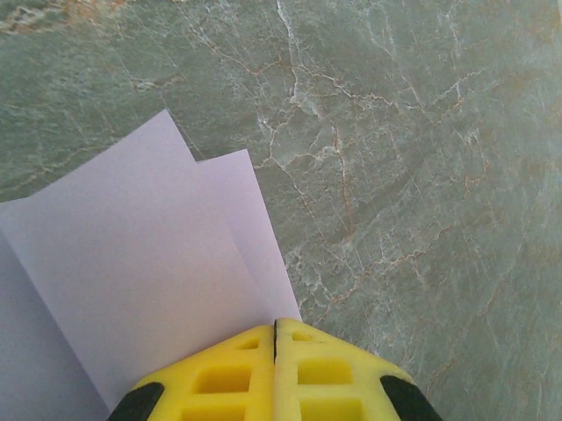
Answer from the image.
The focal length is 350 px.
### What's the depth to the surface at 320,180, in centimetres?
12.0

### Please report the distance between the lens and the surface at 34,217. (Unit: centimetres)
6.7

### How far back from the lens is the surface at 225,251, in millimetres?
91

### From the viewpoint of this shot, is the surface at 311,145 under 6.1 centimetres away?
no

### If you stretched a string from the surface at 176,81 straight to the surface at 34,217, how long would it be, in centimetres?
4.7

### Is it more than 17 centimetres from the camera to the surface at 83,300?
no

